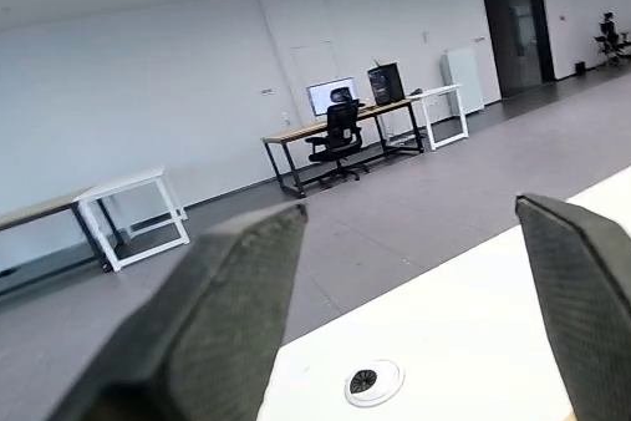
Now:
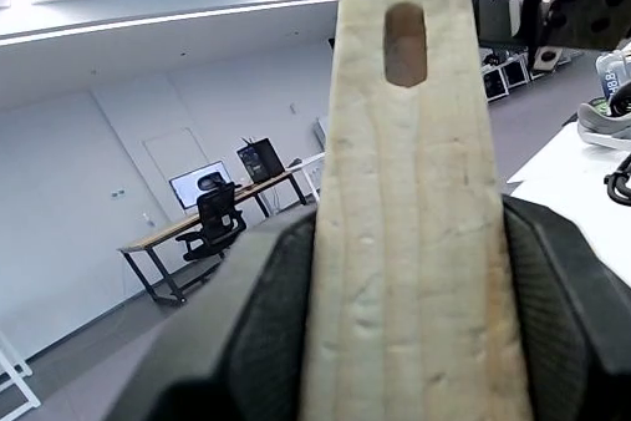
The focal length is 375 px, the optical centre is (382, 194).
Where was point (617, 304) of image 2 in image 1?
on the gripper
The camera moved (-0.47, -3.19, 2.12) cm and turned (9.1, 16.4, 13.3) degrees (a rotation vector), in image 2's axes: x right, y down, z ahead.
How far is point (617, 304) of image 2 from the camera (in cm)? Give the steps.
Same point in image 1: it moves with the camera, so can't triangulate
Depth by eye ~ 5.7 cm
